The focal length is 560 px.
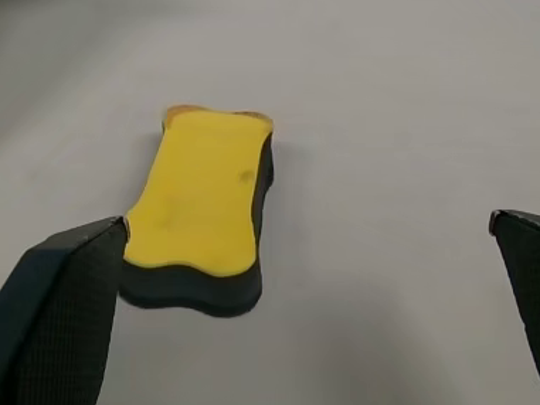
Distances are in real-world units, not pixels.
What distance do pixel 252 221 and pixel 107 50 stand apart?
0.132 m

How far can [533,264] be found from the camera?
91 millimetres

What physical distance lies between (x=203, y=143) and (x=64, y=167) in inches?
2.01

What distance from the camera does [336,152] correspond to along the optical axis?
0.689ft

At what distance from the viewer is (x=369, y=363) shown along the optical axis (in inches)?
5.59

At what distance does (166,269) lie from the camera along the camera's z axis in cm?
14.5

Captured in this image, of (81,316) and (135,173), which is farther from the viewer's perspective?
(135,173)

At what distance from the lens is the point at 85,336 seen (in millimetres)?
79

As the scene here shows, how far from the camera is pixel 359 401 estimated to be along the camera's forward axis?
0.133 metres

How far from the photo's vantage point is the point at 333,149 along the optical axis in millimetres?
211

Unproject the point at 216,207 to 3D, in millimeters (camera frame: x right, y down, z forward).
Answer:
(-15, 1, 160)

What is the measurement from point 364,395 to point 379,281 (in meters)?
0.040

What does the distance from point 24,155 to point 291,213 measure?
9.6 cm

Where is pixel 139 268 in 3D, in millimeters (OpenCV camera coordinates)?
(-34, 17, 145)

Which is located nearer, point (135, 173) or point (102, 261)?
point (102, 261)

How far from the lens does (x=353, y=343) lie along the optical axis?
0.147 m

